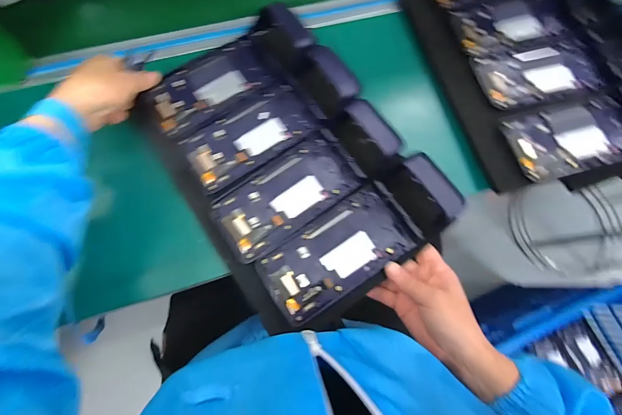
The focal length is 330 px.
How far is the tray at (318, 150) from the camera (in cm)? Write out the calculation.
Edge pixels: (196, 58), (375, 287)
True size ≈ 33.0 cm
Size in the image = √((375 - 196)² + (287 - 58)²) = 291 px
Depth = focal length × true size / size in the image = 330 × 33.0 / 291 = 37.4 cm
